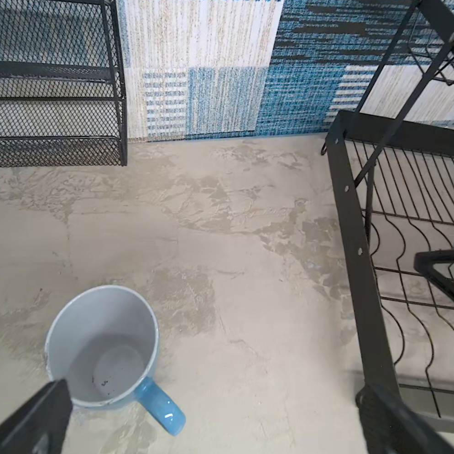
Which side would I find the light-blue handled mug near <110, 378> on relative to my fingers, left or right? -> Left.
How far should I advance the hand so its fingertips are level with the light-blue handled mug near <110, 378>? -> 14.5 cm.
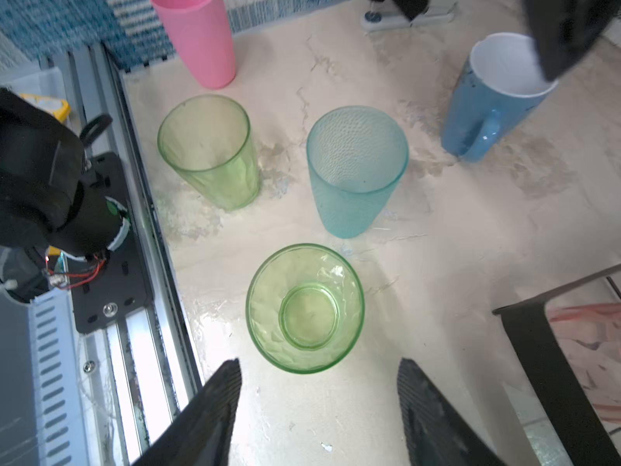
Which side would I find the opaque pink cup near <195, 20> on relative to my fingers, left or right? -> Left.
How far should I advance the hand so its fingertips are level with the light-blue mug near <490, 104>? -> 21.7 cm.
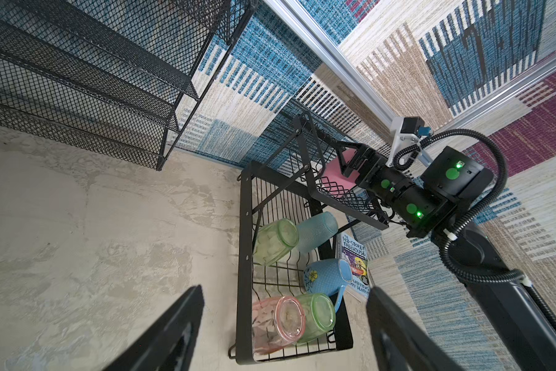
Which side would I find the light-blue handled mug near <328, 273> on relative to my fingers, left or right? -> Right.
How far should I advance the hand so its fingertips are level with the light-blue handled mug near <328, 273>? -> 28.6 cm.
